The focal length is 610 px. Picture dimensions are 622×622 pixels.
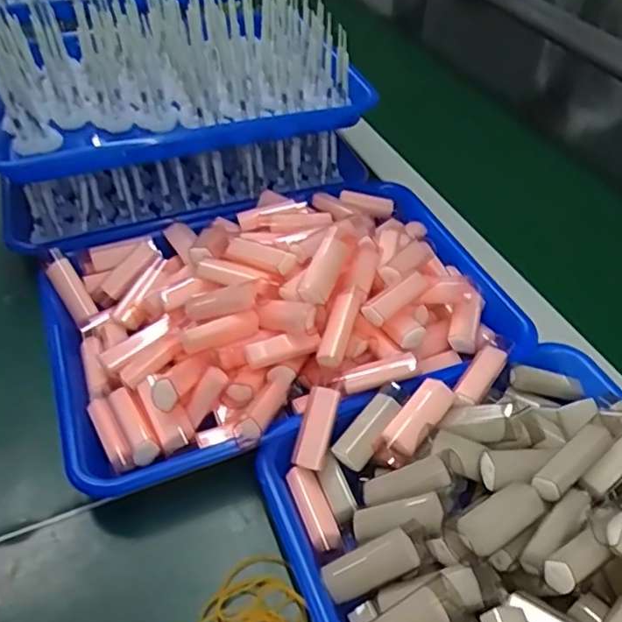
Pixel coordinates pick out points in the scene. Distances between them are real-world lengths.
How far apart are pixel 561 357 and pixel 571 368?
0.033ft

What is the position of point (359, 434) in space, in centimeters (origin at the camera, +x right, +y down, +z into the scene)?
(3.0, 7.6, 37.1)

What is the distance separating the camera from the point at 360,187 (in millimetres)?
570

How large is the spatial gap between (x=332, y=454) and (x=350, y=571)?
3.01 inches

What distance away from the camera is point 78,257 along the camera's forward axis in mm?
510

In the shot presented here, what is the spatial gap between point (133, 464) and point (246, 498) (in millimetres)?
76

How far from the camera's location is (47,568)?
0.37 metres

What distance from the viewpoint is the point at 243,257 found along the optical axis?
17.88 inches

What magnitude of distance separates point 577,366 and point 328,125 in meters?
0.29

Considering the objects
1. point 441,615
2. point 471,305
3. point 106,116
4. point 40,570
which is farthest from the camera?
point 106,116

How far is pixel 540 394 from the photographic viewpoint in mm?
409

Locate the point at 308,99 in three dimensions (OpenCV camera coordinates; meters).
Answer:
(0.000, -0.187, 0.559)

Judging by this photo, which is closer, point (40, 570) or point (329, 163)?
point (40, 570)

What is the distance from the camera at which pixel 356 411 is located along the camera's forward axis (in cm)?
39.2

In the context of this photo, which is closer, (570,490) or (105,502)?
(570,490)

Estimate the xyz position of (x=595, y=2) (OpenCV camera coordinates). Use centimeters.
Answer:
(80.0, -86.2, 172.9)

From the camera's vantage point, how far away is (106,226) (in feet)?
1.85

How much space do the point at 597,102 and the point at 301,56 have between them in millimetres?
1682

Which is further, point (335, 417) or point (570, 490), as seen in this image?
point (335, 417)

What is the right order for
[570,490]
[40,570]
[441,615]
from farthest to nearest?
1. [40,570]
2. [570,490]
3. [441,615]

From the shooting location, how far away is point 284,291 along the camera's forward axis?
1.414 ft

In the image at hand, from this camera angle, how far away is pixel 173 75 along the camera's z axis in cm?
60.7

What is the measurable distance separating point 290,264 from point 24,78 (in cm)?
31.3
